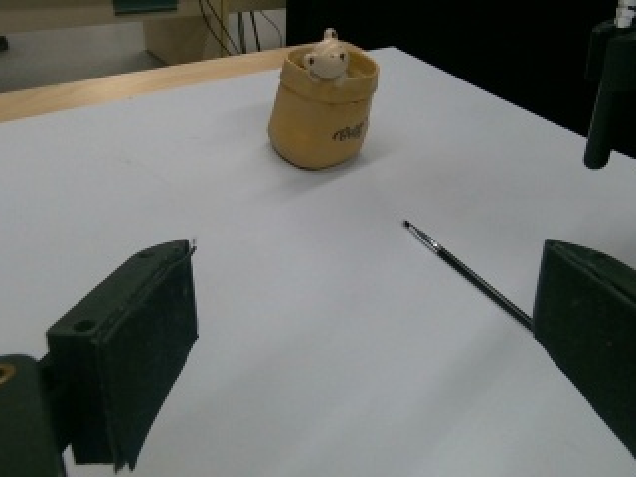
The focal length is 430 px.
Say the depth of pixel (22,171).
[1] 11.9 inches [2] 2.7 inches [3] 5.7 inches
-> [1] 11.9 inches
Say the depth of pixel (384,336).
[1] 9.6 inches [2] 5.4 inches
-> [1] 9.6 inches
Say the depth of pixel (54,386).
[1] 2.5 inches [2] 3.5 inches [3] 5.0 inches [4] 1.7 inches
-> [1] 2.5 inches
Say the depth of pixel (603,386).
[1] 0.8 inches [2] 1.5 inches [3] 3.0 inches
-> [3] 3.0 inches
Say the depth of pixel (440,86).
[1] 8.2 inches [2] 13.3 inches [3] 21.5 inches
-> [3] 21.5 inches
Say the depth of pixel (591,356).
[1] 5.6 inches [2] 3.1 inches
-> [2] 3.1 inches
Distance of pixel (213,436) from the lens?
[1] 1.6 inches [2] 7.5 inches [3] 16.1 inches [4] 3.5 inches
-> [2] 7.5 inches
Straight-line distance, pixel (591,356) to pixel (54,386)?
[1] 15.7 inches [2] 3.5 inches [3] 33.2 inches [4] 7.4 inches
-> [2] 3.5 inches
